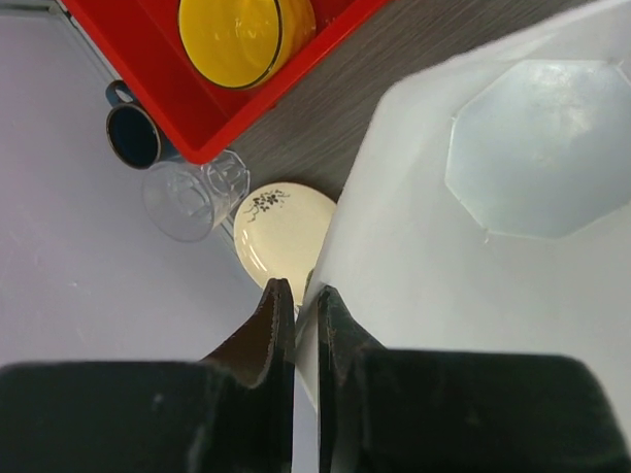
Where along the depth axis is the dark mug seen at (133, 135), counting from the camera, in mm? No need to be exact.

397 mm

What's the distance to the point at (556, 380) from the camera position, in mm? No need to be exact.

34 mm

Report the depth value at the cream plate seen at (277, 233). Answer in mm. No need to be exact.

465 mm

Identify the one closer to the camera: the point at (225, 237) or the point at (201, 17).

the point at (201, 17)

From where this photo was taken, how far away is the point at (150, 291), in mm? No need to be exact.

442 mm

